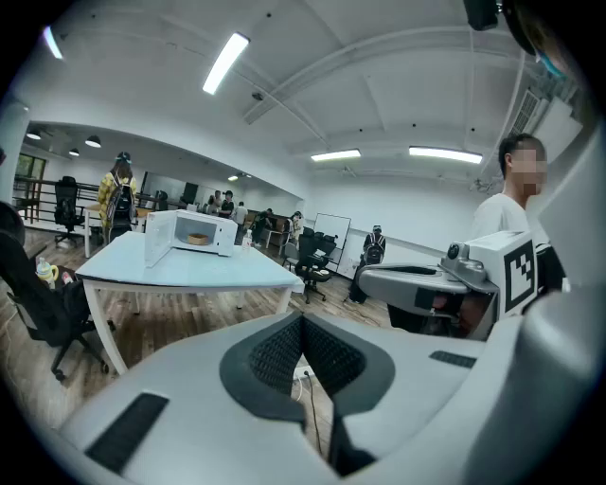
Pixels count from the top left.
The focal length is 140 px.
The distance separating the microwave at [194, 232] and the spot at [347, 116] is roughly 10.4 feet.
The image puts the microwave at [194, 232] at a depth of 3.3 feet.
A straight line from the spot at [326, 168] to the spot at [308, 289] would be 11.8 feet long.
